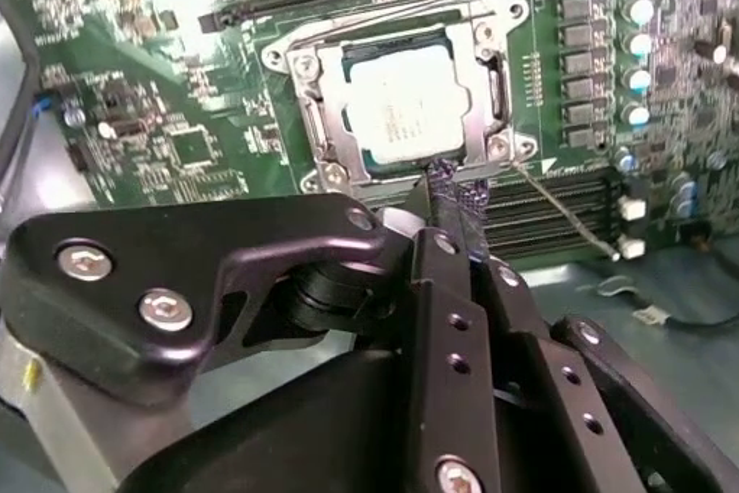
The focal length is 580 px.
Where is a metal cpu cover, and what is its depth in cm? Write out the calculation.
Position in the image: (404, 96)
Edge pixels: (390, 6), (419, 159)
Size in the image = √((419 - 390)² + (159 - 6)²) = 156 px
Physical size ≈ 6.0 cm
Depth = focal length · physical size / size in the image = 580 · 6.0 / 156 = 22.3 cm
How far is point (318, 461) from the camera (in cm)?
6.6
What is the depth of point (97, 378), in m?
0.07
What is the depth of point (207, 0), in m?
0.21
